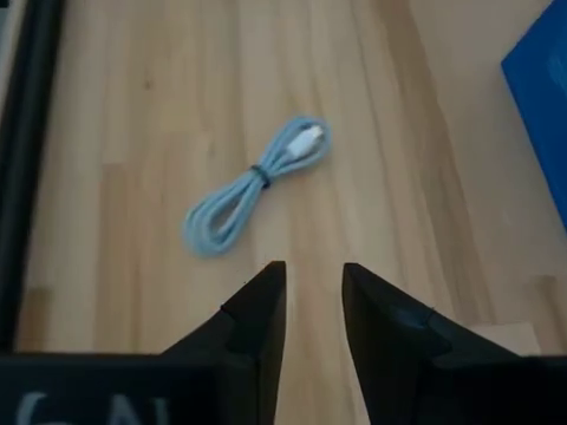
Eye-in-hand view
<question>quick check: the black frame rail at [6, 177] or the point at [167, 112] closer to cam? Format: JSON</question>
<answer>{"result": "black frame rail at [6, 177]"}</answer>
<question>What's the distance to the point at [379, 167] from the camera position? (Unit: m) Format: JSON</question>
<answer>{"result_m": 0.260}</answer>
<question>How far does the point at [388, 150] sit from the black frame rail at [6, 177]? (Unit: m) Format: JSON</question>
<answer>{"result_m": 0.243}</answer>
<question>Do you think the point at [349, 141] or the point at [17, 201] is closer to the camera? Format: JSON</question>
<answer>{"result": "point at [17, 201]"}</answer>
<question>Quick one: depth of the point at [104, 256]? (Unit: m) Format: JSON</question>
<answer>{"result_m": 0.228}</answer>
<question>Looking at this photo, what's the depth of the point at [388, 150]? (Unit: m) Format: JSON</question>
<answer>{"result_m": 0.265}</answer>
